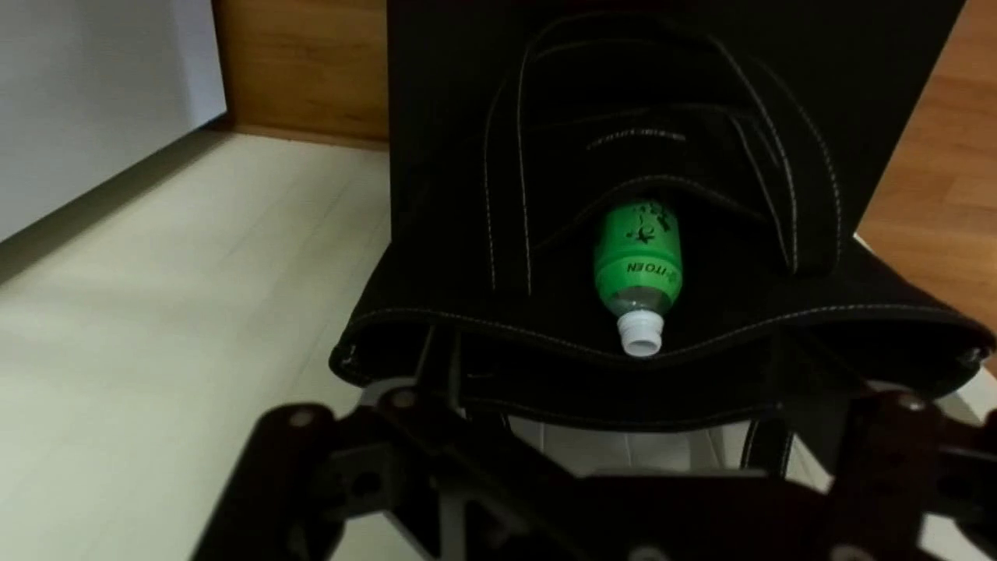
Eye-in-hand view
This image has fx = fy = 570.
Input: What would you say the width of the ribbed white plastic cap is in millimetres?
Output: 27 mm
